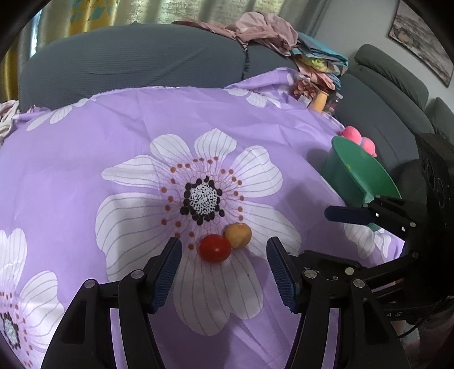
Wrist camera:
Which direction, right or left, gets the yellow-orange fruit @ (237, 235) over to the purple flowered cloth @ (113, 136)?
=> left
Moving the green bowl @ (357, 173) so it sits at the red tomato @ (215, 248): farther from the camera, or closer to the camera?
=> closer
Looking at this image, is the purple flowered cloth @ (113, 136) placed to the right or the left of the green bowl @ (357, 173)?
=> left
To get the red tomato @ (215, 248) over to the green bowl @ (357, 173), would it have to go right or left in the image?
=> right
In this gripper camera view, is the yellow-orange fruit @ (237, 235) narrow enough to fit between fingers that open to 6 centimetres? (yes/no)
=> yes
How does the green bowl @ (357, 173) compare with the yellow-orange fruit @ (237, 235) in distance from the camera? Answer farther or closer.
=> farther
